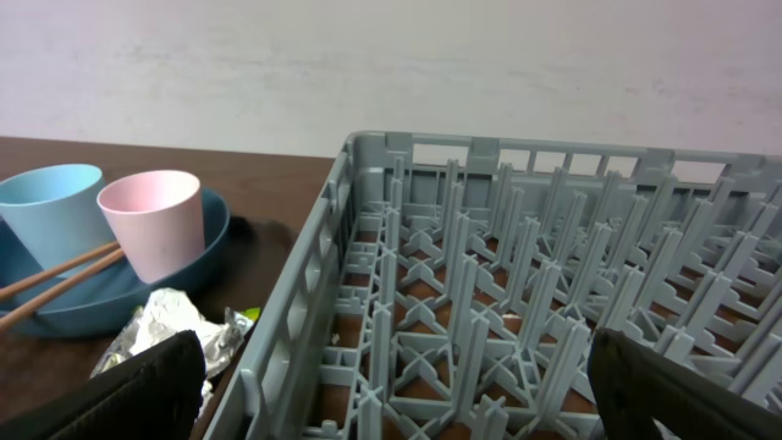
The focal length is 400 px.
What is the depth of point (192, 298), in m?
0.338
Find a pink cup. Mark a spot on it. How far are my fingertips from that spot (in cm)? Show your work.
Where the fingertips would meet: at (386, 364), depth: about 9.5 cm
Pink cup: at (150, 194), depth: about 34.2 cm
Forward = object depth - fingertip depth = 34.2 - 9.5 = 24.7 cm
Right of the fingertips: about -20.5 cm
Down from the fingertips: about -5.5 cm
Total distance = sqrt(forward^2 + right^2 + down^2) = sqrt(24.7^2 + (-20.5)^2 + (-5.5)^2) = 32.6 cm
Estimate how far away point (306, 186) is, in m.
0.527
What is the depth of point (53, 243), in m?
0.320
